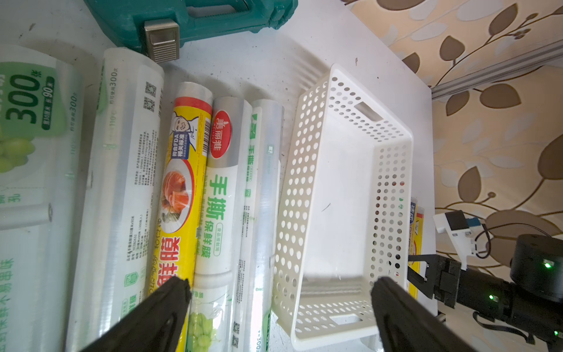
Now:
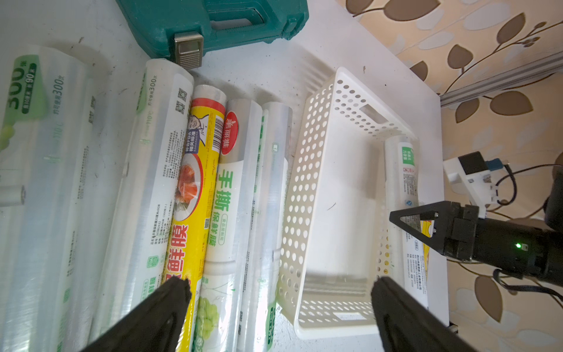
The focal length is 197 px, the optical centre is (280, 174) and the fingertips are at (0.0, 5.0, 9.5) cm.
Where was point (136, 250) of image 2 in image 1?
[110, 269]
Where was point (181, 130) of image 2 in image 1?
[152, 130]
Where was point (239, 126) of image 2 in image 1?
[232, 127]
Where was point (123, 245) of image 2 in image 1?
[94, 264]
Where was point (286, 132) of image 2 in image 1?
[280, 132]
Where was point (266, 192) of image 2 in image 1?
[261, 197]
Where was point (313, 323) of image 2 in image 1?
[309, 332]
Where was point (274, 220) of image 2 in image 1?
[269, 226]
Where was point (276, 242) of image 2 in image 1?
[271, 248]
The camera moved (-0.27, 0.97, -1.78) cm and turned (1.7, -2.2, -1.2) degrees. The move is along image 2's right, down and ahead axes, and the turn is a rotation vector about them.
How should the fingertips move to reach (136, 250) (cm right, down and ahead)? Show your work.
Match in image 1: (110, 269)
Lens distortion: small
Without the rotation = (110, 269) rotated by (-1.7, 2.2, 1.2) degrees = (119, 270)
Disparity in y = 270 - 250 = 20 px
Pixels from centre = 270 - 174 = 96 px
Depth = (focal length * move down - pixels from centre * move ahead) / disparity = (197 * 0.97 - 96 * (-1.78)) / 20 = (191.09 - (-170.88)) / 20 = 361.97 / 20 = 18.1 cm
Right of the camera: about -13.4 cm
Down from the camera: about 6.5 cm
Offset = (right, down, depth) - fingertips = (-13.4, 6.5, 18.1) - (0.0, 5.0, 9.5) = (-13.4, 1.5, 8.6) cm
Between the fingers? no
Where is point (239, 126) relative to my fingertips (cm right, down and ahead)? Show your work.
Match in image 1: (232, 127)
Lens distortion: small
Without the rotation = (232, 127) rotated by (-1.7, 2.2, 1.2) degrees = (241, 133)
Disparity in y = 133 - 126 = 7 px, too small to triangulate
Estimated depth: about 24.1 cm
Right of the camera: about -5.1 cm
Down from the camera: about -5.6 cm
Offset = (right, down, depth) - fingertips = (-5.1, -5.6, 24.1) - (0.0, 5.0, 9.5) = (-5.1, -10.6, 14.6) cm
Between the fingers? no
